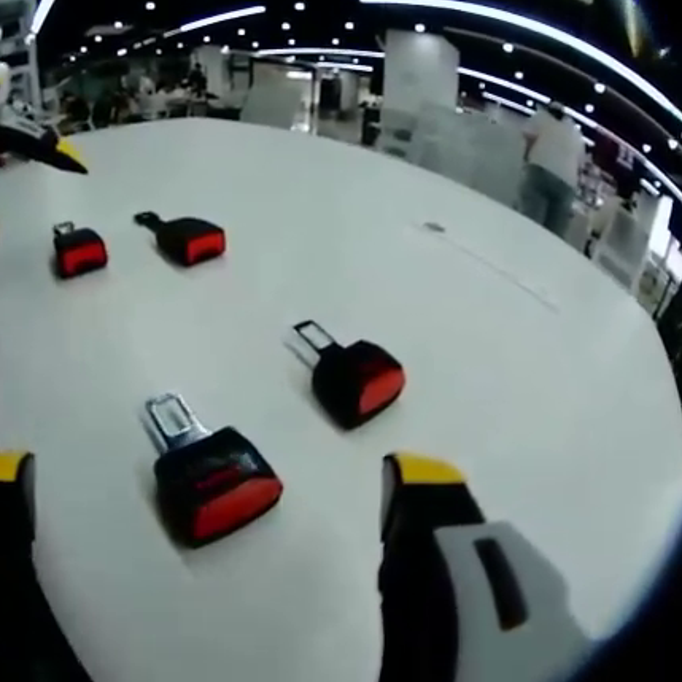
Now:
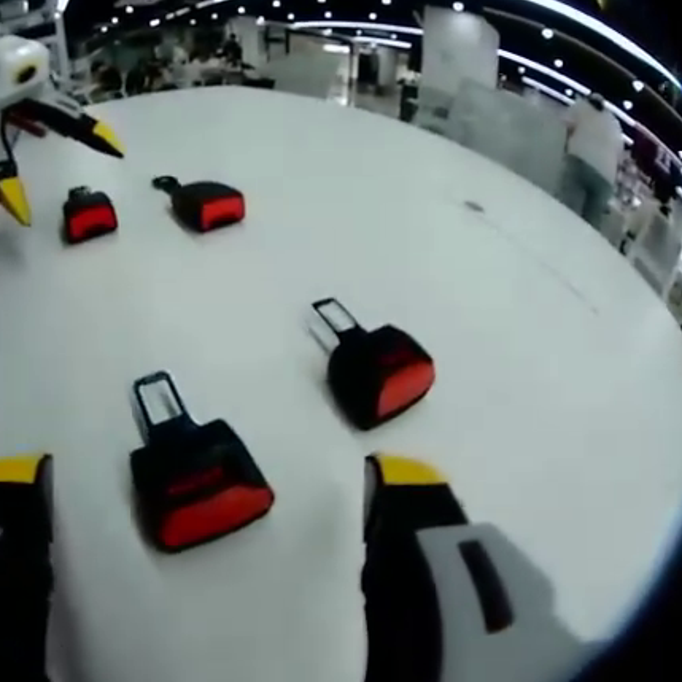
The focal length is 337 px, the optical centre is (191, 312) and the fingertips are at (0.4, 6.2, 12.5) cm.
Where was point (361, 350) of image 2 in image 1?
[340, 363]
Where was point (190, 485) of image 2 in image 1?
[207, 484]
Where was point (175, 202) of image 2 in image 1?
[160, 238]
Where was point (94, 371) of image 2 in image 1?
[100, 394]
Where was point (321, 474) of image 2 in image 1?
[317, 469]
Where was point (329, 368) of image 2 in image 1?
[313, 379]
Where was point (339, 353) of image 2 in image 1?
[321, 367]
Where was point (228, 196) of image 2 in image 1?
[210, 232]
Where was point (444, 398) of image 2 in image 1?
[417, 401]
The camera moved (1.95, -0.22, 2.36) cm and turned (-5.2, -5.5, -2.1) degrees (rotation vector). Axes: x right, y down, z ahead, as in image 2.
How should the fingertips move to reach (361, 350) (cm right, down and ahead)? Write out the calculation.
Same point in image 1: (340, 363)
Lens distortion: too large to triangulate
Depth by eye ≈ 15.3 cm
Right of the camera ≈ 8.6 cm
Down from the camera ≈ 1.9 cm
From the fingertips = (right, down, depth) - fingertips = (8.6, 1.9, 15.3) - (0.4, 6.2, 12.5) = (8.2, -4.3, 2.8) cm
Between the fingers? no
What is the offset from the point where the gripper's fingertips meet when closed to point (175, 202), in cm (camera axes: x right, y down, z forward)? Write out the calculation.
Same point in image 1: (160, 238)
Lens distortion: small
Without the rotation = (160, 238) rotated by (5.2, 5.5, 2.1) degrees = (195, 205)
Disparity in x = 195 - 175 = 20 px
Pixels from centre = 195 - 191 = 4 px
Depth = (focal length * move right - pixels from centre * move ahead) / disparity = (337 * 1.95 - 4 * 2.36) / 20 = (657.15 - 9.44) / 20 = 647.71 / 20 = 32.4 cm
Right of the camera ≈ -1.6 cm
Down from the camera ≈ -11.0 cm
From the fingertips = (right, down, depth) - fingertips = (-1.6, -11.0, 32.4) - (0.4, 6.2, 12.5) = (-2.0, -17.2, 19.9) cm
Between the fingers? no
